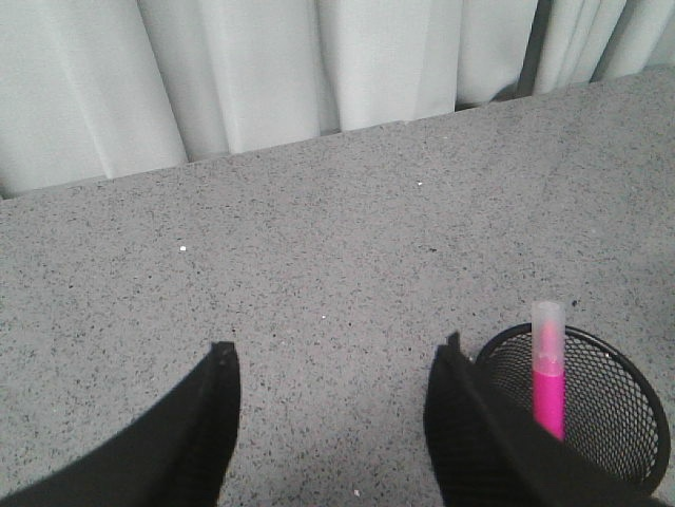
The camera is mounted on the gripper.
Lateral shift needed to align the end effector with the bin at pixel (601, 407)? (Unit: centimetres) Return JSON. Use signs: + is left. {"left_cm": -13.5}
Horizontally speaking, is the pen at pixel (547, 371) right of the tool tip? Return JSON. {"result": true}
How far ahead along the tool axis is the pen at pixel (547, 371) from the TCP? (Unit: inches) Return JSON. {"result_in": 3.3}
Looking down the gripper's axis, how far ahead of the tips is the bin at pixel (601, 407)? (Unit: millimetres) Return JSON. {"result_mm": 118}
